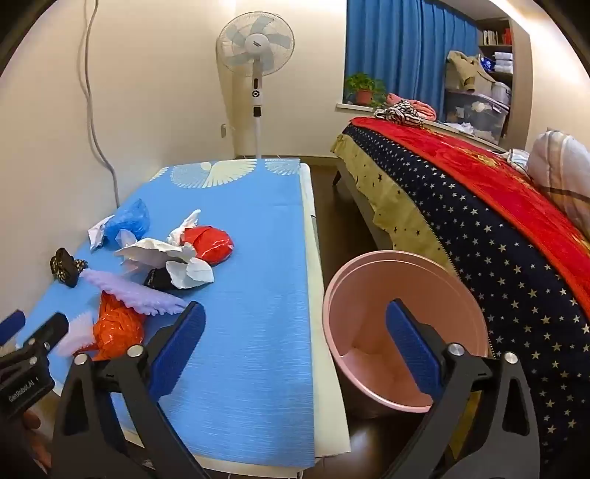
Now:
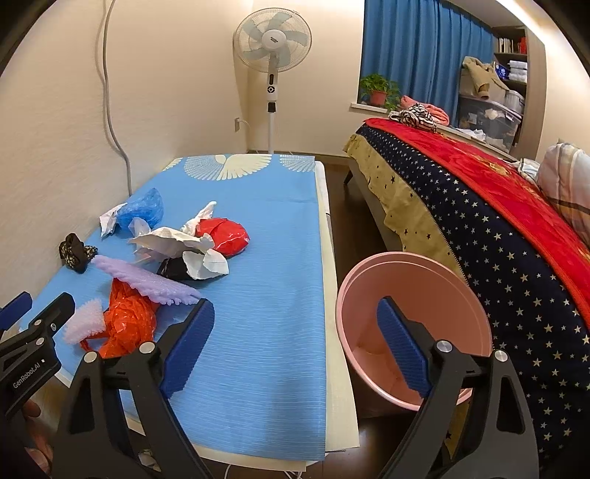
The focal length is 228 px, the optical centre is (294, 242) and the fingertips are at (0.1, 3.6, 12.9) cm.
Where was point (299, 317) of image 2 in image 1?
[284, 322]
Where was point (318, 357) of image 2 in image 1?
[303, 362]
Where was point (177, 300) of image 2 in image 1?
[161, 310]
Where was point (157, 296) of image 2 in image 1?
[142, 307]
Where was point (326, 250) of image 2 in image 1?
[311, 253]
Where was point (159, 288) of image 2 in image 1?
[143, 299]
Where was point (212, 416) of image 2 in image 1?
[199, 423]
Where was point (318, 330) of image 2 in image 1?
[303, 335]
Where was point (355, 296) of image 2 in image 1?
[343, 297]
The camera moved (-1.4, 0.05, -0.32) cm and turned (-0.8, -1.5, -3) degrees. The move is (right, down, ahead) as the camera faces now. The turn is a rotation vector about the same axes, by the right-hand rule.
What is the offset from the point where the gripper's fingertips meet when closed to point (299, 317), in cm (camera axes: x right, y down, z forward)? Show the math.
In image 1: (284, 322)
Lens distortion: too large to triangulate
Estimated depth ~ 22.3 cm
Right of the camera ~ 0.5 cm
Down from the camera ~ 7.7 cm
From the fingertips = (right, down, depth) - fingertips = (0.5, 7.7, 22.3) - (0.1, 3.6, 12.9) = (0.4, 4.1, 9.4) cm
Between the fingers? no
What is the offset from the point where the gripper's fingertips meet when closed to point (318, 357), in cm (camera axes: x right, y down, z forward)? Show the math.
In image 1: (303, 362)
Lens distortion: too large to triangulate
Estimated depth ~ 18.3 cm
Right of the camera ~ 2.1 cm
Down from the camera ~ 10.2 cm
From the fingertips = (right, down, depth) - fingertips = (2.1, 10.2, 18.3) - (0.1, 3.6, 12.9) = (2.0, 6.6, 5.4) cm
Between the fingers? no
